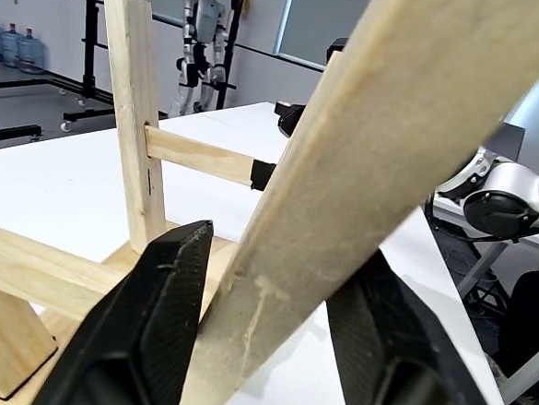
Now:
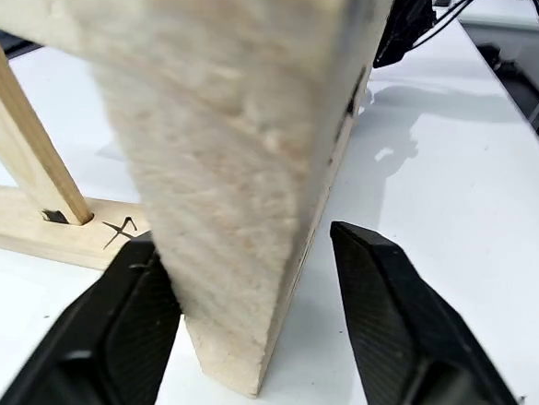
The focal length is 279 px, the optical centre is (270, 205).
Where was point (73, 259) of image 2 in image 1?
out of view
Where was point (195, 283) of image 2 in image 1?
moved
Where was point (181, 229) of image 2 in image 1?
moved
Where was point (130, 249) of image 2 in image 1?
on the gripper
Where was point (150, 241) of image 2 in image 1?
on the gripper
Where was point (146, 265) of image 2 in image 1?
on the gripper
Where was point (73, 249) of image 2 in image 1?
out of view
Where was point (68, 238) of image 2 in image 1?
out of view
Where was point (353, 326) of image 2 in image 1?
on the gripper
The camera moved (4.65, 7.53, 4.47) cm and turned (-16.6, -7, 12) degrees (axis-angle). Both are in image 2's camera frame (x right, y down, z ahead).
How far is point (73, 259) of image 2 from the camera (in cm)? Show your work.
Match in image 1: out of view, so can't triangulate
Depth ~ 15.6 cm
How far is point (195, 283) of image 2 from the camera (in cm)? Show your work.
Match in image 1: it moved, so can't triangulate
Depth ~ 7.0 cm
